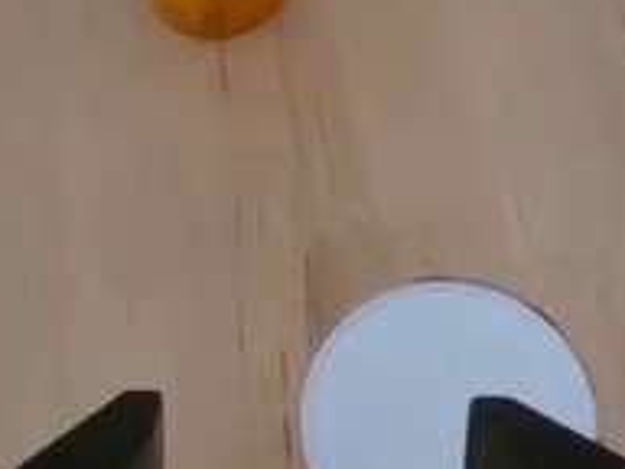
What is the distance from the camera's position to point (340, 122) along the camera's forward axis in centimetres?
25.9

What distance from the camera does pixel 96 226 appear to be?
25.0 centimetres

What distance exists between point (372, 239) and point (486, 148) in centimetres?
3.6

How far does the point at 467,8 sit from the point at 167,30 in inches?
2.99

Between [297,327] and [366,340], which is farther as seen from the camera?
[297,327]

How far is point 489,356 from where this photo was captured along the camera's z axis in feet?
0.544

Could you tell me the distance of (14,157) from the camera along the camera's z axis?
0.847 feet

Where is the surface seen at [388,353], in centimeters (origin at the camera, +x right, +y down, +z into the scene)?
(1.2, 1.9, 16.7)

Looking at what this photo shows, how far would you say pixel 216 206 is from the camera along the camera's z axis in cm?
25.1

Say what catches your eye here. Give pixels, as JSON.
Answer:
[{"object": "capped bottle", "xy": [447, 425]}]

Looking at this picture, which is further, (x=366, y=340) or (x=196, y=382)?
(x=196, y=382)

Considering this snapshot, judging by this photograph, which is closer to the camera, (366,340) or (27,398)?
(366,340)

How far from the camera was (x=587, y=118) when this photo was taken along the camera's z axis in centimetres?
25.7

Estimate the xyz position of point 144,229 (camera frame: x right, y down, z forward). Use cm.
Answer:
(-4.0, -0.1, 25.0)

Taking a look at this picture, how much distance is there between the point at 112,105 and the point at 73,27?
2.7 cm

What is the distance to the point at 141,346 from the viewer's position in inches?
9.38

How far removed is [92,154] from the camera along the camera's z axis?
25.8cm

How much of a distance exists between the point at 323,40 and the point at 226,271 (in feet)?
0.217
